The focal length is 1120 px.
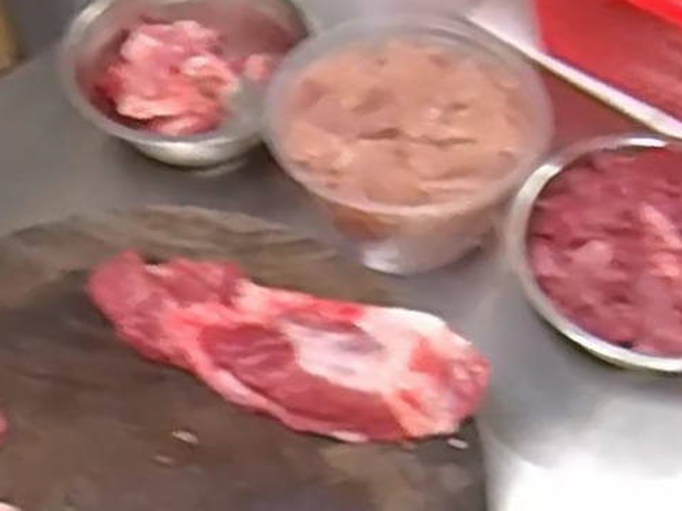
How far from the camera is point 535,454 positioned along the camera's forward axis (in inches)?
22.18

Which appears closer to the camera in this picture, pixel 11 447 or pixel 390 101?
pixel 11 447

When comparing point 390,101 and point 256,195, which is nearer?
point 390,101

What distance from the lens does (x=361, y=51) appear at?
61.4 centimetres

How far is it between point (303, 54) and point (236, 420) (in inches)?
8.01

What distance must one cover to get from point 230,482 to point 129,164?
24.5 centimetres

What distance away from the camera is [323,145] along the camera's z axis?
57.5 cm

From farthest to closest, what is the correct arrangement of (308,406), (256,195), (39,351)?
(256,195) → (39,351) → (308,406)

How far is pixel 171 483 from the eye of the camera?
0.508 m

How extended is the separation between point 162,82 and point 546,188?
234 millimetres

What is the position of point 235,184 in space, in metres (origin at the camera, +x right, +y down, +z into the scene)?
(-0.065, -0.044, 0.693)

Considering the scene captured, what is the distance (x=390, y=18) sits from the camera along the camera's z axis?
632 millimetres

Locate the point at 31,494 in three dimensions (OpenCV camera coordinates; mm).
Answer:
(-138, 107, 512)

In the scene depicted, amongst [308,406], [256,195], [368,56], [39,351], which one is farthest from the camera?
[256,195]

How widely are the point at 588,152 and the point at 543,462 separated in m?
0.169

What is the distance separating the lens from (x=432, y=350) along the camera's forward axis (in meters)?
0.507

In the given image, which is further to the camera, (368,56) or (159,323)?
(368,56)

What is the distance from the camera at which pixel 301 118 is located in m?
0.591

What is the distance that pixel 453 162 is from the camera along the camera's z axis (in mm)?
574

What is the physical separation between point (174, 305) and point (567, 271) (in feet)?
0.659

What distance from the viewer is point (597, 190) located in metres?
0.597

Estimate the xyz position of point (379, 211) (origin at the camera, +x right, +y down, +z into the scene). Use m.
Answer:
(0.019, -0.022, 0.546)

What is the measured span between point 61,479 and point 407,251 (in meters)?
0.218
